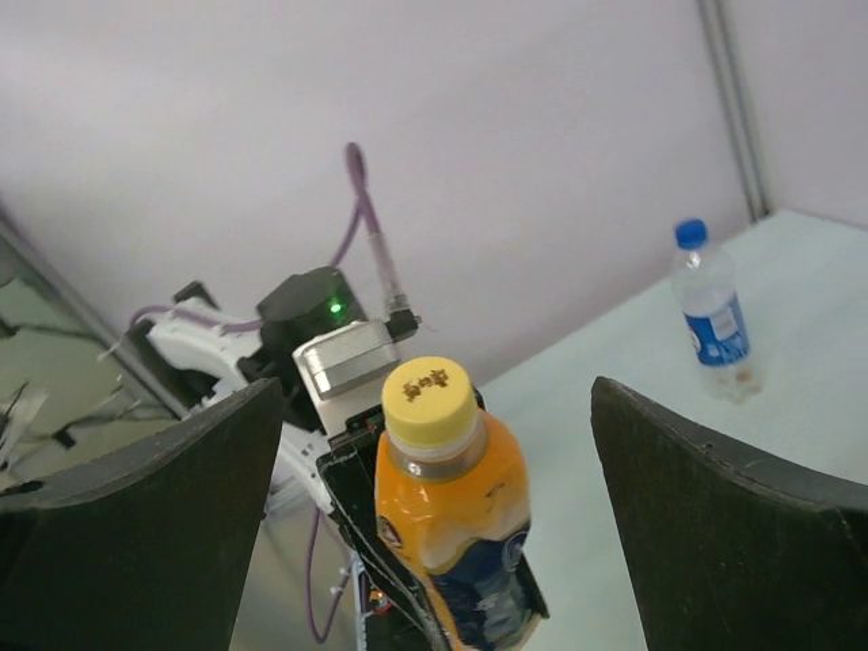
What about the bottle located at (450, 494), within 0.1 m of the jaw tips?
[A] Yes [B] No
A

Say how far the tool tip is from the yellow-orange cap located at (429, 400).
1.3 cm

